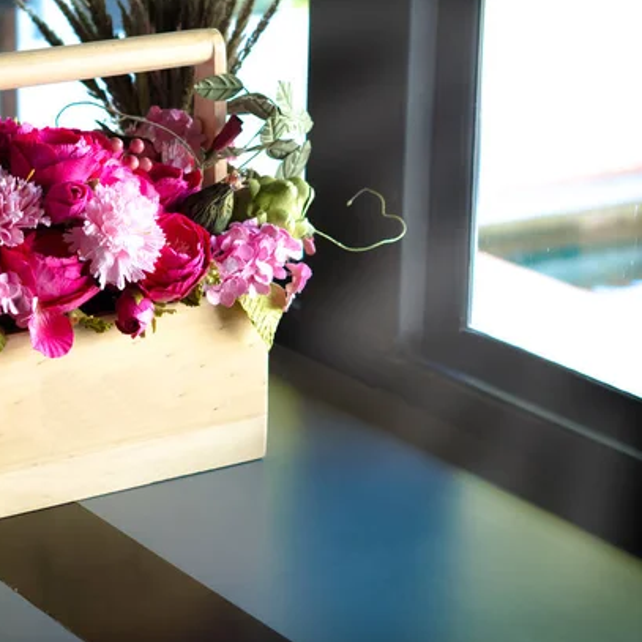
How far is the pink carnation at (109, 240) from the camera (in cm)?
122.5
